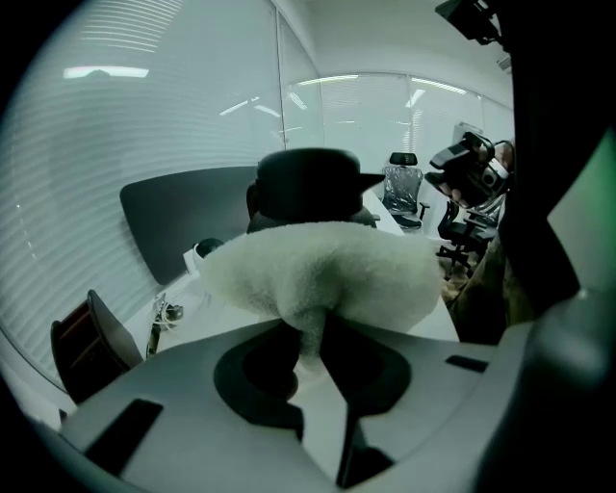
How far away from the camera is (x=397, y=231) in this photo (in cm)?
49.0

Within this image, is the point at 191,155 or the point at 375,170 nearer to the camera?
the point at 191,155

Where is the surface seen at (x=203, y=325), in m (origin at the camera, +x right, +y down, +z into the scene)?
(-0.182, 0.136, 0.200)

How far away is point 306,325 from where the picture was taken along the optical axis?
85 mm

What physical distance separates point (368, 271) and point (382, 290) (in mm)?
17

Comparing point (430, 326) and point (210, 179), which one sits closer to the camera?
point (430, 326)

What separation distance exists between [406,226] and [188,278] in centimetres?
182.1

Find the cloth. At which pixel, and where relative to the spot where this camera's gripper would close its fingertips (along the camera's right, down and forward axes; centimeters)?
(322,274), offset (0.0, -3.8, -2.9)

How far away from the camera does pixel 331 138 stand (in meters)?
1.609

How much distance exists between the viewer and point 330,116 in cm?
149.3

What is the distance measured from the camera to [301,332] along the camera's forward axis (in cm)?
8.8

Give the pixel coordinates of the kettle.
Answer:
[308,188]

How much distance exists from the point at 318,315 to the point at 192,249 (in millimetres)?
392

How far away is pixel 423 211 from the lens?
1.399 m

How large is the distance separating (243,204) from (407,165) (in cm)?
195.5

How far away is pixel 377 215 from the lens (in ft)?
2.125

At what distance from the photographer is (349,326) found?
7.3cm

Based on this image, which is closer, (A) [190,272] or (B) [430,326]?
(B) [430,326]

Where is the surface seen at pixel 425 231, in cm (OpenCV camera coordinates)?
(171.1, -23.2, 177.2)
